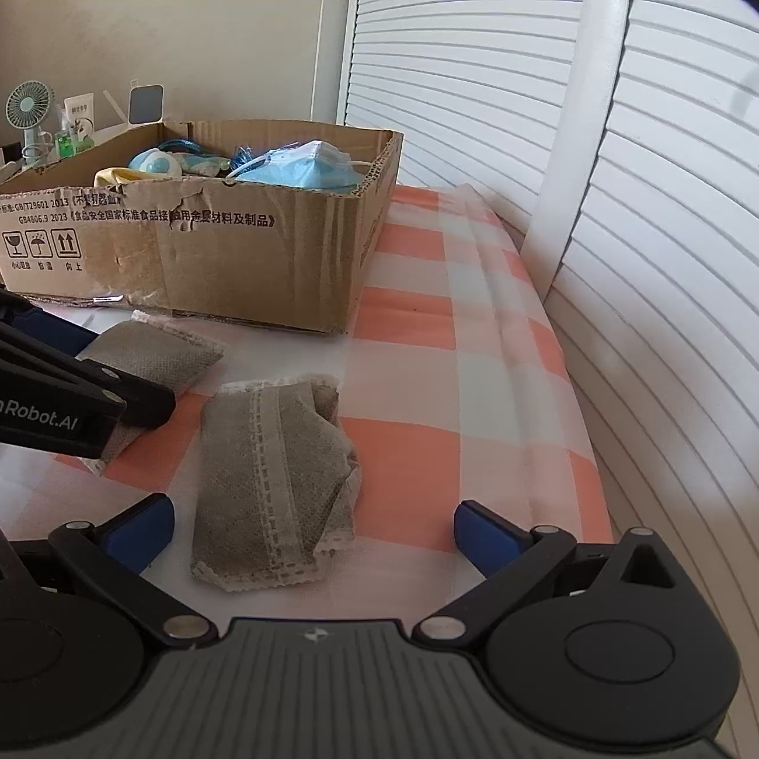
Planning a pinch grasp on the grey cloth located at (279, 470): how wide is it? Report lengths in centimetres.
5.4 centimetres

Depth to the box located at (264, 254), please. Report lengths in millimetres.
194 millimetres

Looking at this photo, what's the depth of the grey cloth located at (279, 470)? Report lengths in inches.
5.8 inches

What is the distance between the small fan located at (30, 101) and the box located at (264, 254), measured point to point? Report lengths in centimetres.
81.0 centimetres

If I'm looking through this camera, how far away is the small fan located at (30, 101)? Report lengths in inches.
21.6 inches

